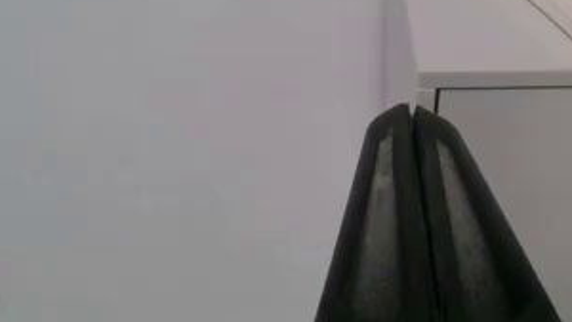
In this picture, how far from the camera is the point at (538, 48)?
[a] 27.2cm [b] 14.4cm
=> [a] 27.2cm
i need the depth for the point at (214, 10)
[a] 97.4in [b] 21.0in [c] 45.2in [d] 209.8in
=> [b] 21.0in
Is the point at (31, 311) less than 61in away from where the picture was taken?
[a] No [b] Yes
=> [b] Yes
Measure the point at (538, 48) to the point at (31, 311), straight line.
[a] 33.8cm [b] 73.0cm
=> [b] 73.0cm
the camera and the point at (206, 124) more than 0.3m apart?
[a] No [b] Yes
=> [b] Yes
